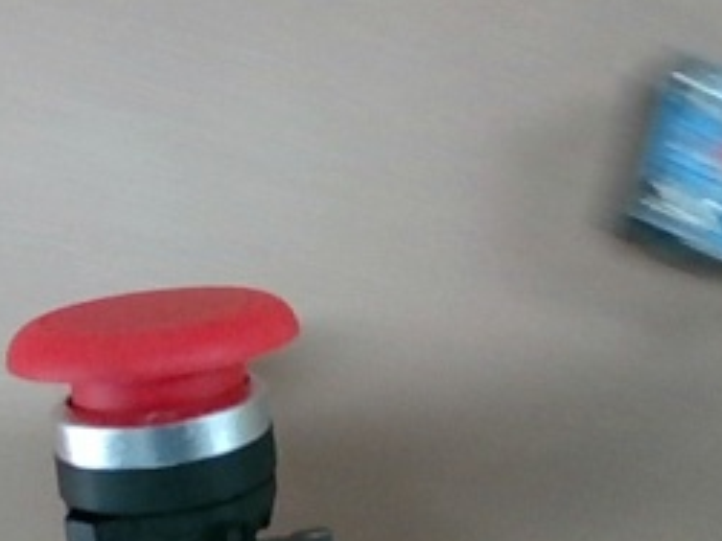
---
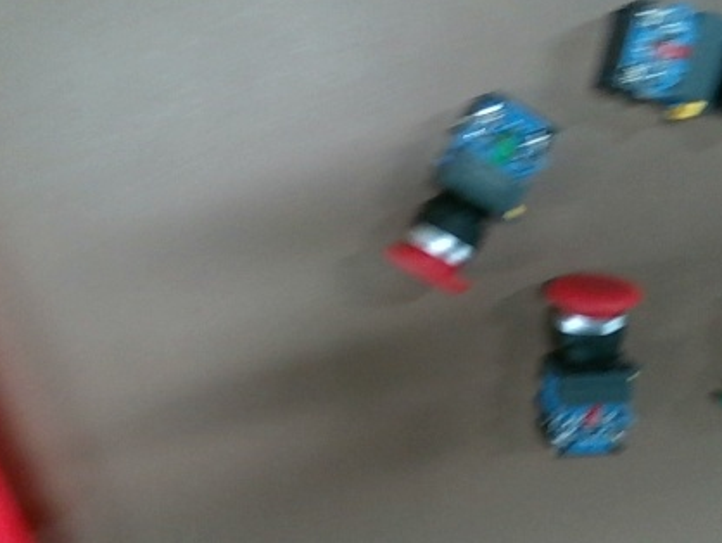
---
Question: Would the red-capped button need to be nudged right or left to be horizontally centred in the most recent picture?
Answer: left

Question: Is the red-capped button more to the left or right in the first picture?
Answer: left

